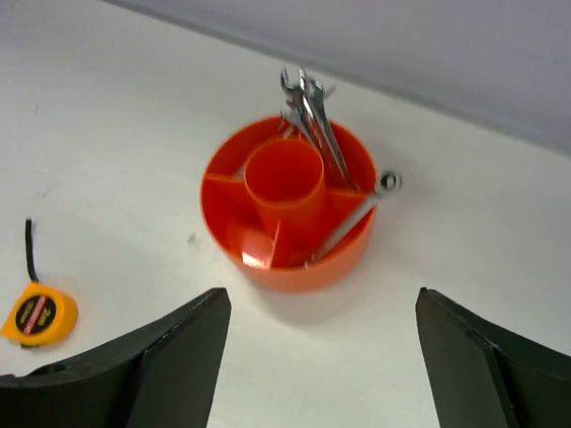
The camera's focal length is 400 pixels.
> The yellow-black tape measure at [38, 314] would fall on which page of a book spread, right or left, if the image is printed as-is?
Left
> For someone facing the lens head-on, which arm, right or left, could reach the yellow-black tape measure at [38, 314] without crossing their body?
Right
